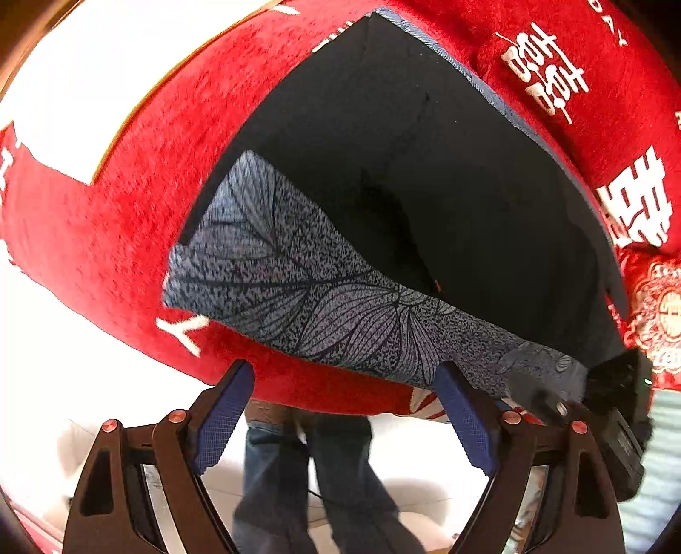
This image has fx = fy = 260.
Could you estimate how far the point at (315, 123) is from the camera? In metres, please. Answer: 0.110 m
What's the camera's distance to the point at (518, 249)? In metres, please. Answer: 0.178 m
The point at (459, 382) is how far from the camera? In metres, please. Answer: 0.087 m
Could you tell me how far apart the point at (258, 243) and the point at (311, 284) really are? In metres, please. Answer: 0.029 m
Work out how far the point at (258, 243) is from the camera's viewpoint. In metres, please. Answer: 0.097 m
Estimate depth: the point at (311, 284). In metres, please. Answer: 0.112 m
